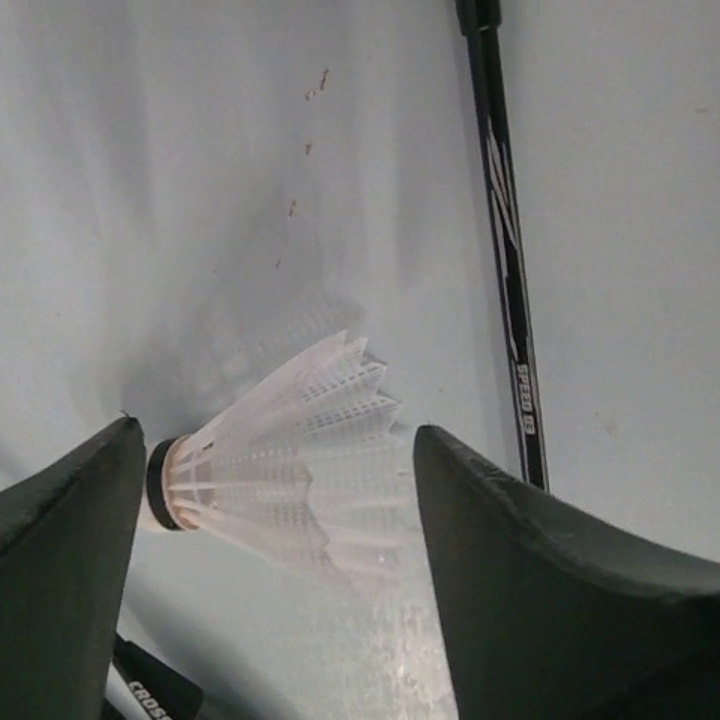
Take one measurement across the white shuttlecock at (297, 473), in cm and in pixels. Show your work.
Real size ≈ 6.2 cm
Endpoints: (272, 560), (338, 334)
Size in the image = √((338 - 272)² + (560 - 334)²) = 235 px
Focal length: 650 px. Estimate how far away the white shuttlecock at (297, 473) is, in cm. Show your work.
Distance = focal length · real size / size in the image = 650 · 6.2 / 235 = 17.1 cm
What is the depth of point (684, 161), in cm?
14.9
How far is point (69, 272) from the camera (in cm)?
18.0
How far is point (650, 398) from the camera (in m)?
0.171
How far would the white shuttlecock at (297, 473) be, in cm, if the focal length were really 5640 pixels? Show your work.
Distance = focal length · real size / size in the image = 5640 · 6.2 / 235 = 148.8 cm
